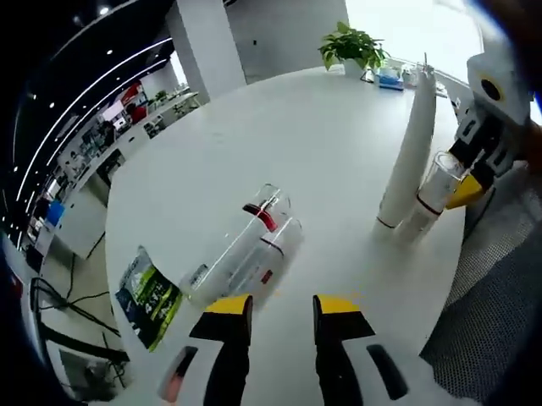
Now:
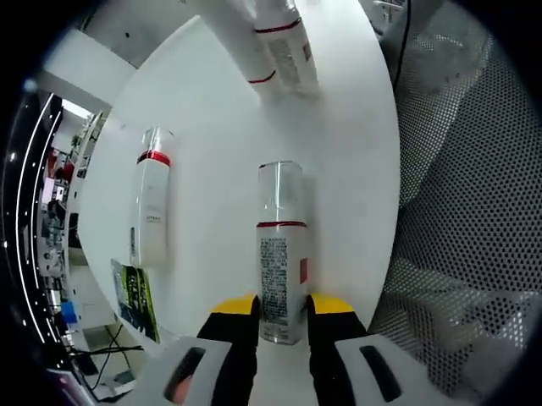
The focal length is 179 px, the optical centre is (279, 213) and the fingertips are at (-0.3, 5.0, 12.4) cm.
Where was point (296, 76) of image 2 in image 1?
[412, 239]
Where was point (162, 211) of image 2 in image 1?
[240, 269]
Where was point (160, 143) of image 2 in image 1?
[274, 206]
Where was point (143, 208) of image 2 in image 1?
[228, 259]
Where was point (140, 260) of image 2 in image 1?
[193, 294]
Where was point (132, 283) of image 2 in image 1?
[156, 289]
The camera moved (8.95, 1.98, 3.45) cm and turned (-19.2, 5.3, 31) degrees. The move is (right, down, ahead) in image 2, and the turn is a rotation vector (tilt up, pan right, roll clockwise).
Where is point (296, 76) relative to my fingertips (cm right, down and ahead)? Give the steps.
In image 1: (412, 239)
Lens distortion: too large to triangulate
Estimated depth ≈ 11.3 cm
Right of the camera ≈ 1.4 cm
Down from the camera ≈ -11.1 cm
Offset = (right, down, depth) - fingertips = (1.4, -11.1, 11.3) - (-0.3, 5.0, 12.4) = (1.7, -16.1, -1.1) cm
Would closing now pinch that exact spot? no
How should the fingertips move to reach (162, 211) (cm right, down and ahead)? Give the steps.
In image 1: (240, 269)
Lens distortion: too large to triangulate
Estimated depth ≈ 16.2 cm
Right of the camera ≈ -12.5 cm
Down from the camera ≈ -0.3 cm
Offset = (right, down, depth) - fingertips = (-12.5, -0.3, 16.2) - (-0.3, 5.0, 12.4) = (-12.2, -5.3, 3.8) cm
Would closing now pinch that exact spot? no
